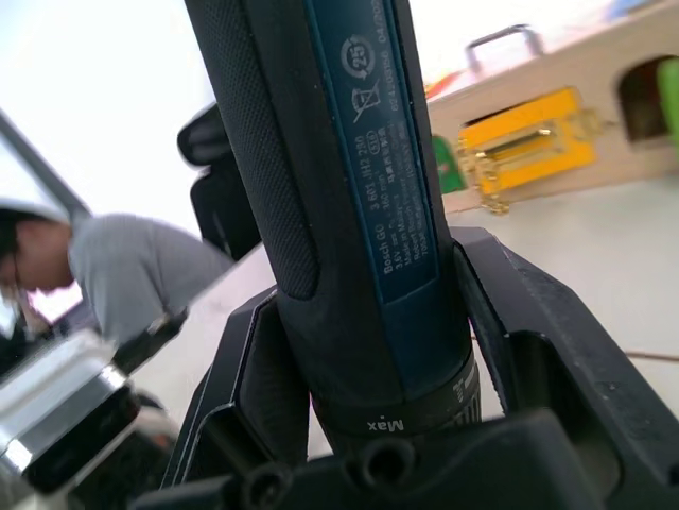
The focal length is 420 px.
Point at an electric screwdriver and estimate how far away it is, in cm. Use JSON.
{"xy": [316, 79], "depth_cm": 5.7}
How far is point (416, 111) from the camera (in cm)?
6.4
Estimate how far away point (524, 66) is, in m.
0.33
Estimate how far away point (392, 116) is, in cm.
6.1
